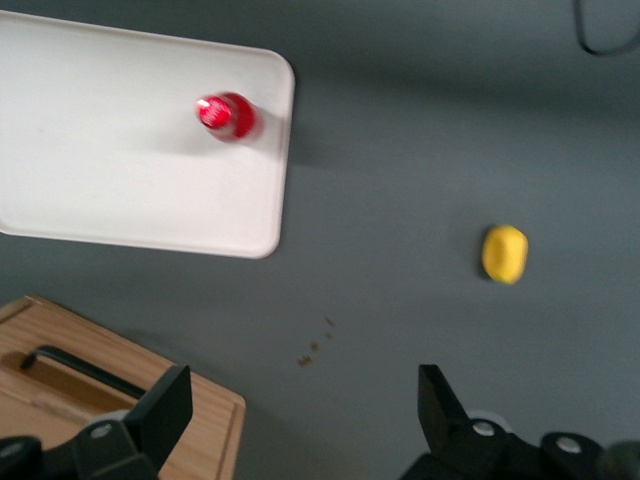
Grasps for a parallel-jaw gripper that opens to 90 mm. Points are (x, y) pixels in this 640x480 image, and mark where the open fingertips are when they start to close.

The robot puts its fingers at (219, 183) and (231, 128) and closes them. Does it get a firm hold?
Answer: No

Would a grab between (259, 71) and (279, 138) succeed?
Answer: No

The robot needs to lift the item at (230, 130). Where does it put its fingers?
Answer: [[215, 145], [240, 91]]

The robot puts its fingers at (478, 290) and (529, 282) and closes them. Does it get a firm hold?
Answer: No

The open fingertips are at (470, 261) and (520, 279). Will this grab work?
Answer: Yes

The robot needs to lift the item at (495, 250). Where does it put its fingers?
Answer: [[475, 257], [527, 249]]

